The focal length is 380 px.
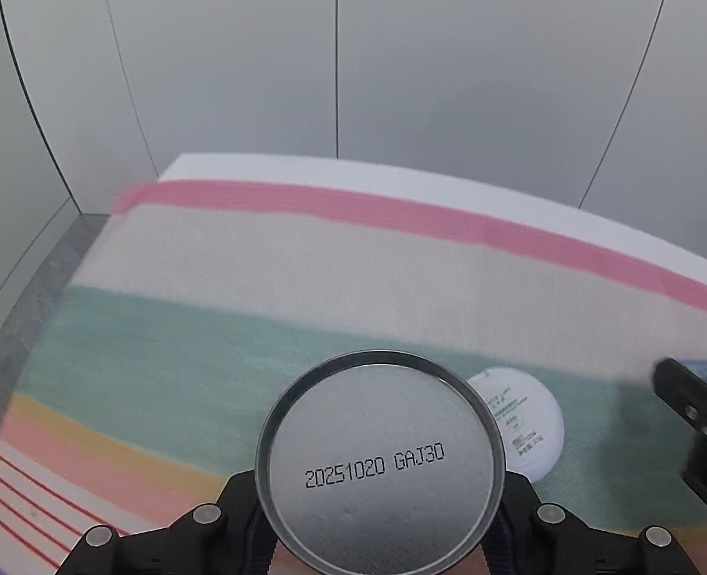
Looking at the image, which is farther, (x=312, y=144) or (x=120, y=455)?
(x=312, y=144)

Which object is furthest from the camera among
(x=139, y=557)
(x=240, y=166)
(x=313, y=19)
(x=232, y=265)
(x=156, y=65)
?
(x=156, y=65)

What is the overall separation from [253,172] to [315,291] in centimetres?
13.4

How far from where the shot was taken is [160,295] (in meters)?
0.209

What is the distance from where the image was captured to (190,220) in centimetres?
25.0

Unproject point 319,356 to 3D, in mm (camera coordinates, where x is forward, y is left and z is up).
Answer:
(183, 16, -33)

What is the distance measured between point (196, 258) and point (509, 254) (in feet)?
0.641

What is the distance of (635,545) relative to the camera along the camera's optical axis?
5.3cm

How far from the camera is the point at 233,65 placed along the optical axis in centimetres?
58.9

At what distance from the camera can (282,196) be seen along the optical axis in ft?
0.860

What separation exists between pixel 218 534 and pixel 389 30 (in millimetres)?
625

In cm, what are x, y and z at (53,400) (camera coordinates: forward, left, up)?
(16.4, 17.4, -5.6)

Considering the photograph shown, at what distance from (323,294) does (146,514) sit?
144mm

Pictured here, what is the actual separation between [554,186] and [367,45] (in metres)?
0.403

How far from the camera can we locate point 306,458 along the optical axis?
80 mm

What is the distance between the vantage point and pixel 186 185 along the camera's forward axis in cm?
27.9

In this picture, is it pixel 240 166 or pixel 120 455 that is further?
pixel 240 166

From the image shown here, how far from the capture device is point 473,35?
0.462 metres

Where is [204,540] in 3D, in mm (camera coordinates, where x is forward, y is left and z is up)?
(62, 32, -50)

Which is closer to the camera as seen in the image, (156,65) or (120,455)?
(120,455)

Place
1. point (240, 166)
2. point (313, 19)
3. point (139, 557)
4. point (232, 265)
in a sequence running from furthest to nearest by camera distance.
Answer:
1. point (313, 19)
2. point (240, 166)
3. point (232, 265)
4. point (139, 557)

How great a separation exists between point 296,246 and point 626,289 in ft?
0.723

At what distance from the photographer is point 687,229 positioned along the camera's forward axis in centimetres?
54.9
